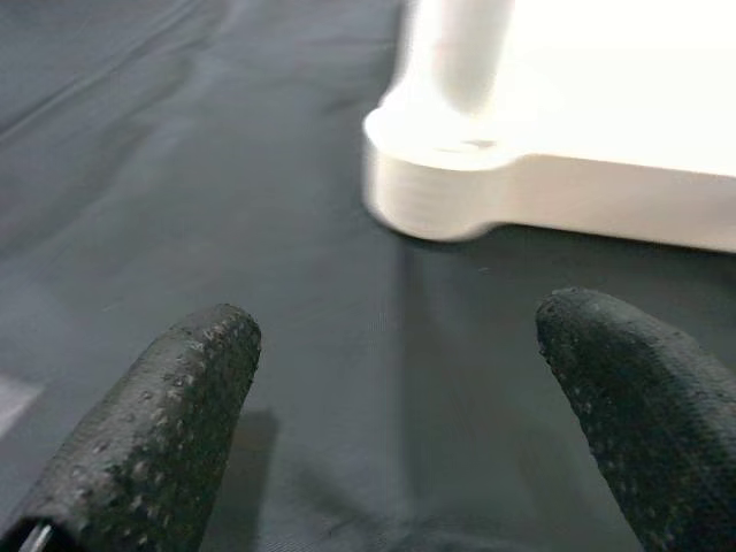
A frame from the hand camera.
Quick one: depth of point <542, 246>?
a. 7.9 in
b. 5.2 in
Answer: a
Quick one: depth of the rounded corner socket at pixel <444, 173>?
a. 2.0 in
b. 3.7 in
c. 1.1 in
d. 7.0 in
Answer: d
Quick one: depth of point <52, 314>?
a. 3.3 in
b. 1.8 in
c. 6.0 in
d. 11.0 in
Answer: c
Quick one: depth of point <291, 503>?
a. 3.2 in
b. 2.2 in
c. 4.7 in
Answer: c
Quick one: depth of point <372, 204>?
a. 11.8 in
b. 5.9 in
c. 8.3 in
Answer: c
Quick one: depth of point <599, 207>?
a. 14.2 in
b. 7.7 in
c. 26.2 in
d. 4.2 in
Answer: b
